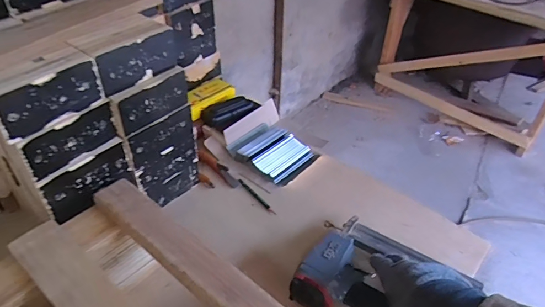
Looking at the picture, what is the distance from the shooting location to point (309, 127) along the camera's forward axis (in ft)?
6.276

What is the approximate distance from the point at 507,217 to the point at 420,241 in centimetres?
106.0

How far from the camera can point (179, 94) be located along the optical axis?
58.5cm

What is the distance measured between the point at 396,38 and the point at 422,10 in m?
0.212

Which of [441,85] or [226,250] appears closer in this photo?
[226,250]

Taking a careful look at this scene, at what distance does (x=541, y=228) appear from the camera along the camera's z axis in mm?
1457

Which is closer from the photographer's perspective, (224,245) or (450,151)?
(224,245)

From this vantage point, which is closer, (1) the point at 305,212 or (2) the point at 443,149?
(1) the point at 305,212

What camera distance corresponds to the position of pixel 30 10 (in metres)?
0.558

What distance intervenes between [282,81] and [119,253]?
1.320 meters

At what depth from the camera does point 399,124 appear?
5.947 feet

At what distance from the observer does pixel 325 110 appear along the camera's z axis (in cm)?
194.2

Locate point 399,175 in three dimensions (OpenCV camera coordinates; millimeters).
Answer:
(543, 93, 1677)

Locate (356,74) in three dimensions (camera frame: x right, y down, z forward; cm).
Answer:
(45.1, -42.7, 211.7)

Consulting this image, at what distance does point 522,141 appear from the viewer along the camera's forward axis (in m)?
1.662

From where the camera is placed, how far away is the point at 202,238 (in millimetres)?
646

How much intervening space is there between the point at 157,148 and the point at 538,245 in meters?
1.426

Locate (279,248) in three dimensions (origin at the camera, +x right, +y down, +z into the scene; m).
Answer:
(0.011, 0.157, 0.649)

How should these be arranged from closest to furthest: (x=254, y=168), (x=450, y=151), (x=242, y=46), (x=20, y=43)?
(x=20, y=43)
(x=254, y=168)
(x=242, y=46)
(x=450, y=151)

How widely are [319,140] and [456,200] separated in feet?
2.068

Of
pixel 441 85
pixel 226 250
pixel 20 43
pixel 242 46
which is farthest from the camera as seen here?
pixel 441 85

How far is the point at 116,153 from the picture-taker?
53.9cm

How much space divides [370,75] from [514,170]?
81.1 centimetres
